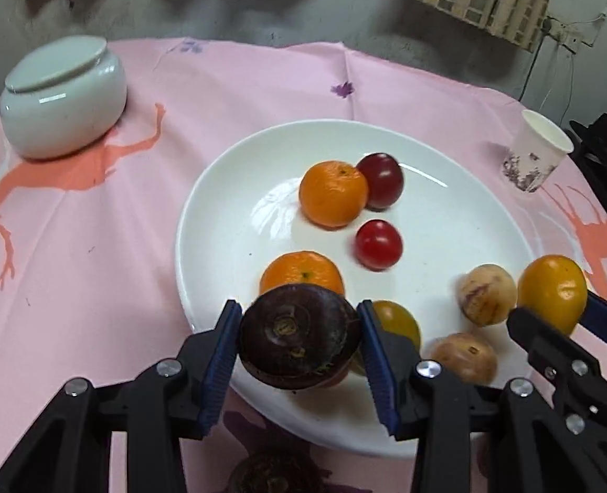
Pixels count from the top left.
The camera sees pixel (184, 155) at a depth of 24.3cm.
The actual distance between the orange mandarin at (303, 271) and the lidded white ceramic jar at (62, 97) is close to 23.7cm.
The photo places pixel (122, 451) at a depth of 12.0cm.
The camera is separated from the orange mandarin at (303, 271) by 15.8cm.
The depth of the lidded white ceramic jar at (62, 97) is 18.6cm.
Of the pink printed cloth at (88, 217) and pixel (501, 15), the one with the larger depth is pixel (501, 15).
